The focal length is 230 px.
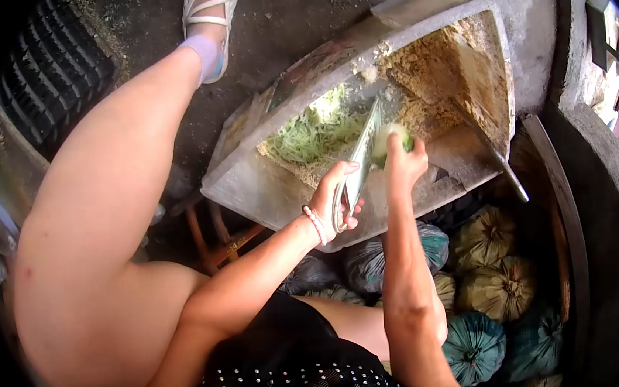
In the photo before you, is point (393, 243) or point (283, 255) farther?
point (393, 243)

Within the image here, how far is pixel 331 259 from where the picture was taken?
3.263 feet

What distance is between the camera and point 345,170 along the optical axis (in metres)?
0.294

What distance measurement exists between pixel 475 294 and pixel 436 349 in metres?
0.646

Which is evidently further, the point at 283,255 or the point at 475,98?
the point at 475,98

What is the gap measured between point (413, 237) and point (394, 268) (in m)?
0.055

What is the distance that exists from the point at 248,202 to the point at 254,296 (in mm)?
193

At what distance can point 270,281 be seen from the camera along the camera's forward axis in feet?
0.848

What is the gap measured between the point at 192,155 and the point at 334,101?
36.6cm

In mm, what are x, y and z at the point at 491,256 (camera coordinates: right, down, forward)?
(730, 256, 668)

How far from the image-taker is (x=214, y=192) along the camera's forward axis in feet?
1.125

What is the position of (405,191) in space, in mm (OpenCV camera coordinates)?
(149, -3, 330)

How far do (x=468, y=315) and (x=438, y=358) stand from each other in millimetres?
634

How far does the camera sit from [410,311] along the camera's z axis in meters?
0.274

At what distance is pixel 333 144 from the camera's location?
0.499 m

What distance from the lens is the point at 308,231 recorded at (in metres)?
0.292

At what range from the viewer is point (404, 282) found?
299 millimetres

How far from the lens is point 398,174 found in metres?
0.325

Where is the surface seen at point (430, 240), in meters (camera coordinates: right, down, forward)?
(0.427, 0.169, 0.713)

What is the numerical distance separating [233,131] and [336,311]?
15.19 inches
